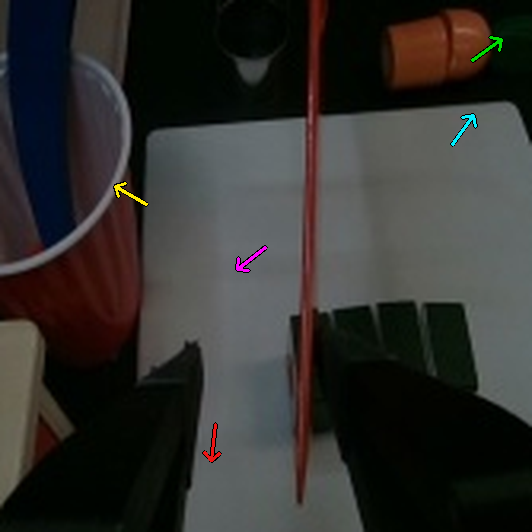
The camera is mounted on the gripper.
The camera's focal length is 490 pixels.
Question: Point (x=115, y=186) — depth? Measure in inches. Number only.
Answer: 8.1

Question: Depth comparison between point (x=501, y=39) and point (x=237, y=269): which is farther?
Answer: point (x=501, y=39)

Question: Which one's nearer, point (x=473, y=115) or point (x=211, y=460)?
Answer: point (x=211, y=460)

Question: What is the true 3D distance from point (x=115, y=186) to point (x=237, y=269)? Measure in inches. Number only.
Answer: 4.7

